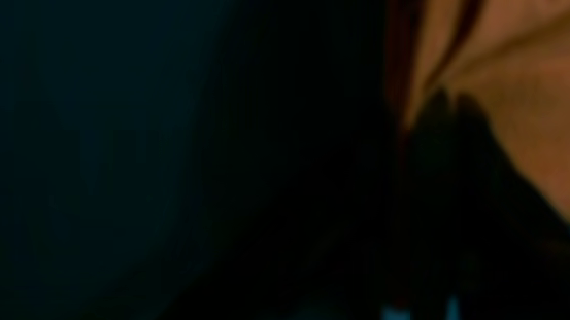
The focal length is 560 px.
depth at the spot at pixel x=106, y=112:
9.8 cm.
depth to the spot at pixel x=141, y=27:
9.8 cm.
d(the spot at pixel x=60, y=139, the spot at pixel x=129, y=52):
1.7 cm.
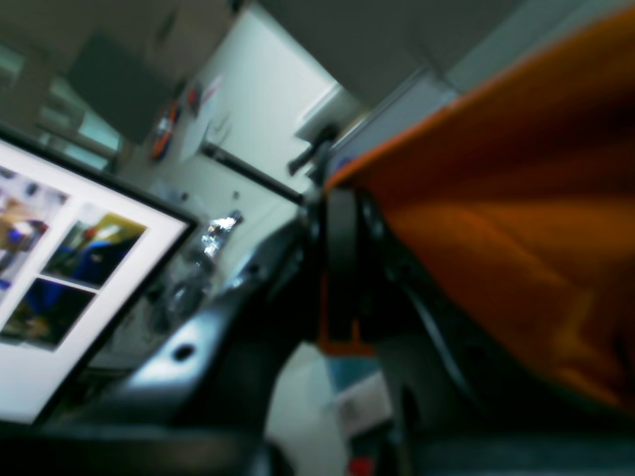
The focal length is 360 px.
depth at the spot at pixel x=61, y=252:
37.7 cm.
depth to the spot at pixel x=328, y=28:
42.9 cm.
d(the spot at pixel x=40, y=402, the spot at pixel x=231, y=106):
82.1 cm.
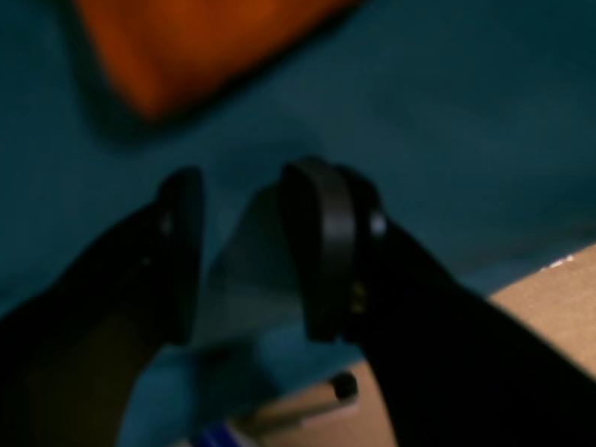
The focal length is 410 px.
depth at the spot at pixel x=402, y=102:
10.8 cm.
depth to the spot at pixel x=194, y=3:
9.6 cm.
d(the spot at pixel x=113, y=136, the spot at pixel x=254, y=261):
5.6 cm.
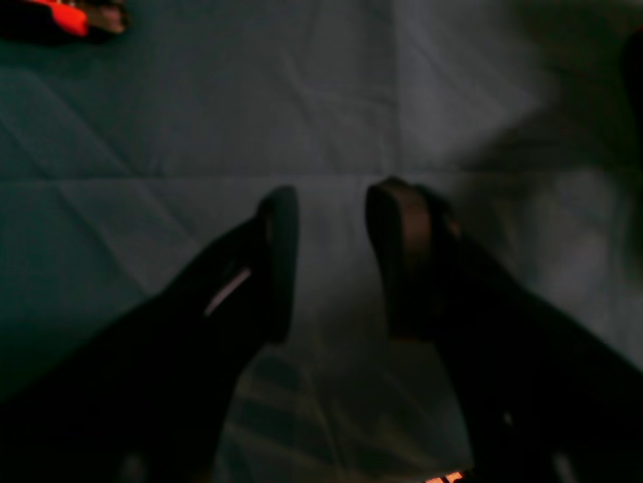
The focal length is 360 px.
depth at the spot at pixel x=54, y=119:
19.6 cm.
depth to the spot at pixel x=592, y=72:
20.4 cm.
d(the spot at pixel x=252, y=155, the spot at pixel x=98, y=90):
8.4 cm.
